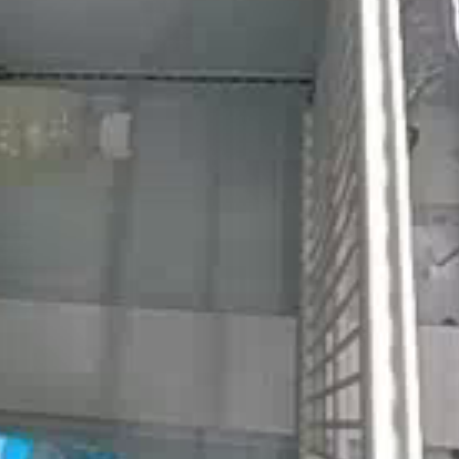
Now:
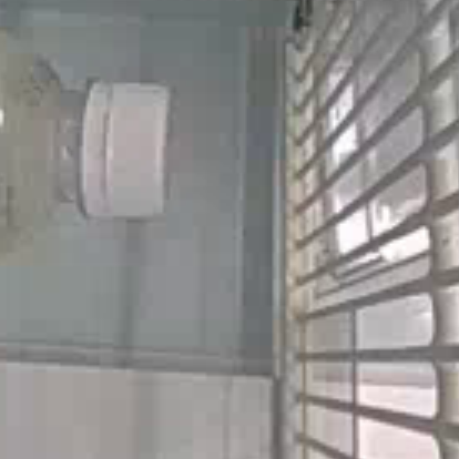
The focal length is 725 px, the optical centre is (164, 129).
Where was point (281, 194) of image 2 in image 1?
[303, 207]
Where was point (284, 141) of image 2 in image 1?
[303, 167]
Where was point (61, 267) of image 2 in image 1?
[168, 254]
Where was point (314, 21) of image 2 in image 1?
[315, 97]
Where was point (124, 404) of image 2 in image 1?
[207, 332]
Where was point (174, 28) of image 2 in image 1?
[235, 104]
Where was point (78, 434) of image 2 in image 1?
[180, 349]
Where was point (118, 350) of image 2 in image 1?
[203, 304]
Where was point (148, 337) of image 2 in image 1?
[222, 296]
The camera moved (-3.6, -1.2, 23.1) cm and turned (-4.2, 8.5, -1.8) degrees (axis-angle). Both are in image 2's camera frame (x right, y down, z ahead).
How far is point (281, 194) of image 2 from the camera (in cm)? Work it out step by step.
In image 1: (303, 207)
Lens distortion: small
Without the rotation = (303, 207) rotated by (4.2, -8.5, 1.8) degrees = (192, 155)
Shift in x = 192 - 281 = -89 px
Pixels from centre = 192 - 164 = 28 px
Depth = (focal length · move right - pixels from centre · move ahead) / shift = (725 · (-3.6) - 28 · 23.1) / (-89) = (-2610 - 646.8) / (-89) = -3256.8 / (-89) = 36.6 cm
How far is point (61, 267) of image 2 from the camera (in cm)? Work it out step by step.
In image 1: (168, 254)
Lens distortion: small
Without the rotation = (168, 254) rotated by (4.2, -8.5, 1.8) degrees = (57, 199)
Shift in y = 199 - 267 = -68 px
Pixels from centre = 199 - 129 = 70 px
Depth = (focal length · move down - pixels from centre · move ahead) / shift = (725 · (-1.2) - 70 · 23.1) / (-68) = (-870 - 1617) / (-68) = -2487 / (-68) = 36.6 cm
